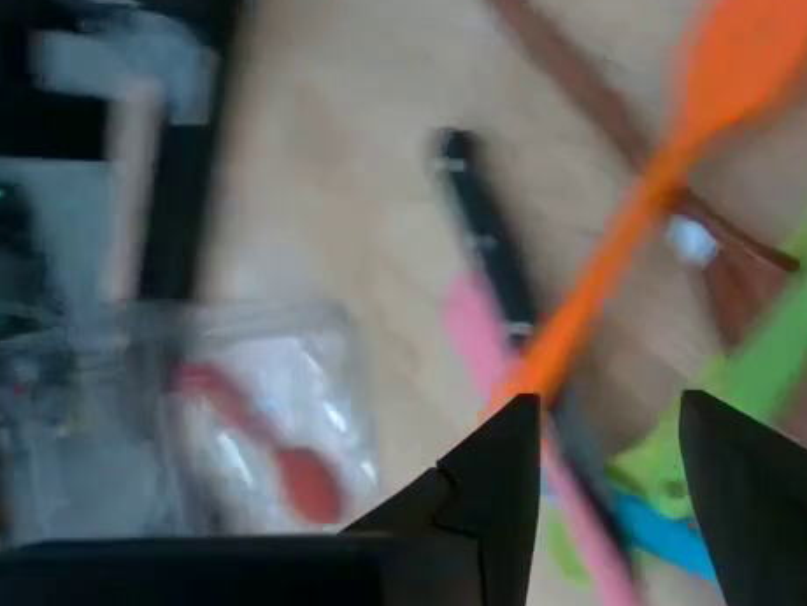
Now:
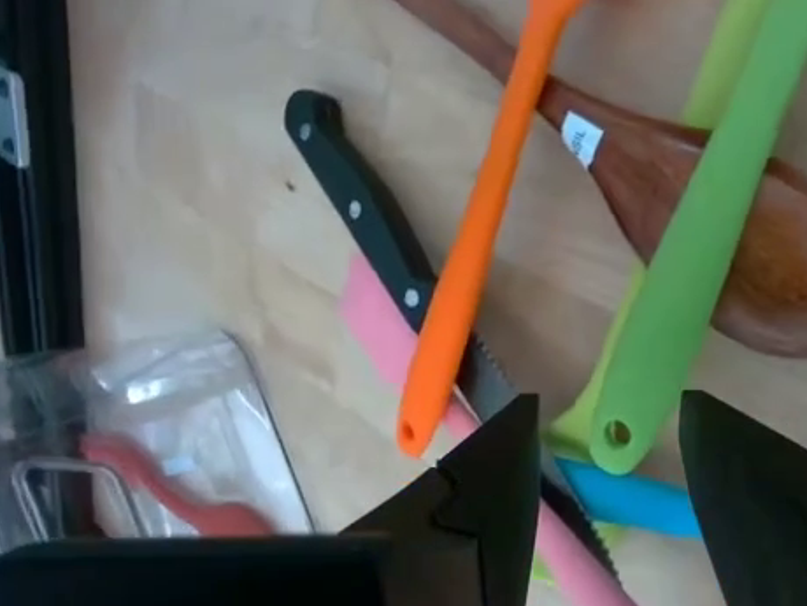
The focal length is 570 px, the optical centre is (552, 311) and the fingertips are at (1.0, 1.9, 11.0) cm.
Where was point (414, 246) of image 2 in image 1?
[522, 279]
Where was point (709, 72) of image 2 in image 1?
out of view
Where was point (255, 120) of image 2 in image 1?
[401, 134]
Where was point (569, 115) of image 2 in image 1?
[692, 221]
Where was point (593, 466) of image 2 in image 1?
[646, 504]
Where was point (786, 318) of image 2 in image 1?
out of view
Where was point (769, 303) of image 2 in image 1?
out of view
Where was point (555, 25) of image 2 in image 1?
[694, 145]
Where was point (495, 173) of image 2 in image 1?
[614, 245]
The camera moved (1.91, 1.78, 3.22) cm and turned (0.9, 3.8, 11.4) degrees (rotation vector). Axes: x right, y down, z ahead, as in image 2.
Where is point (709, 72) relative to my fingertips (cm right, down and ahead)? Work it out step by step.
In image 1: out of view, so can't triangulate
Depth ≈ 13.0 cm
Right of the camera = (x - centre x) · depth / focal length = (709 - 552) · 13.0 / 570 = 3.6 cm
Down from the camera = (y - centre y) · depth / focal length = (72 - 311) · 13.0 / 570 = -5.5 cm
From the fingertips = (right, down, depth) - fingertips = (3.6, -5.5, 13.0) - (1.0, 1.9, 11.0) = (2.6, -7.4, 2.0) cm
Would closing now pinch that exact spot? no
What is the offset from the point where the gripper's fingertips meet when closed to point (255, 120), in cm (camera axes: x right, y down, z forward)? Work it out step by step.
In image 1: (401, 134)
Lens distortion: small
With the camera's turn undone = (401, 134) rotated by (-0.9, -3.8, -11.4) degrees = (329, 178)
Parallax in x = 329 - 255 = 74 px
Pixels from centre = 329 - 552 = -223 px
Depth = (focal length · move right - pixels from centre · move ahead) / parallax = (570 · 1.91 - (-223) · 3.22) / 74 = (1088.7 - (-718.06)) / 74 = 1806.76 / 74 = 24.4 cm
Right of the camera ≈ -12.8 cm
Down from the camera ≈ -8.3 cm
From the fingertips = (right, down, depth) - fingertips = (-12.8, -8.3, 24.4) - (1.0, 1.9, 11.0) = (-13.8, -10.2, 13.4) cm
Would closing now pinch that exact spot? no
